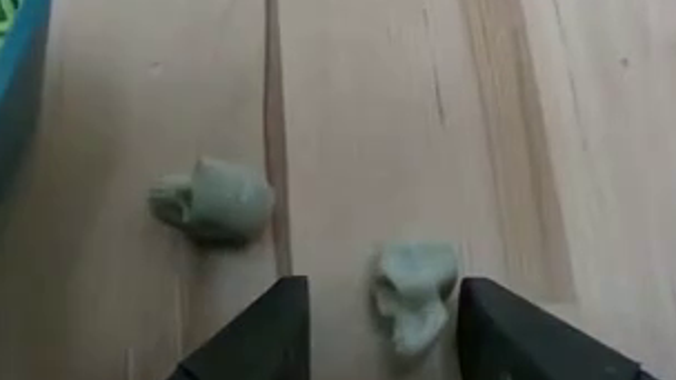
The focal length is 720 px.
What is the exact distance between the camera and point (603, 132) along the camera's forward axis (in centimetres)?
12.0

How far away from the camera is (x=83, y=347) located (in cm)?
11.1

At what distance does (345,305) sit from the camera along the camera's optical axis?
0.11m

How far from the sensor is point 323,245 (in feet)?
0.38

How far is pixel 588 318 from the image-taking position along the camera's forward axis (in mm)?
110

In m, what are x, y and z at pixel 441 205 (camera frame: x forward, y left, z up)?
(0.117, -0.017, -0.002)

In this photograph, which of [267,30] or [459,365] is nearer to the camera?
[459,365]

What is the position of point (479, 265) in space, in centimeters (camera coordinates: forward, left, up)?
(11.3, -2.2, -1.2)

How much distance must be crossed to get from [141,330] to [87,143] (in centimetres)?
3.4

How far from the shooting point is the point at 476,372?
0.318ft

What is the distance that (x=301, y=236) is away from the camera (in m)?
0.12

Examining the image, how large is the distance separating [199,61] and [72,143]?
0.03 m

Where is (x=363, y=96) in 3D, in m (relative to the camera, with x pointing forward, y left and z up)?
(0.124, -0.004, 0.016)

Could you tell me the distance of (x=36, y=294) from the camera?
0.374 ft

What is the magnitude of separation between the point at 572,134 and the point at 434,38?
0.094 ft

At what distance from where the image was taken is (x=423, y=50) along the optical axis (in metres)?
0.13

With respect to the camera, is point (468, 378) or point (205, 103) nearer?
point (468, 378)
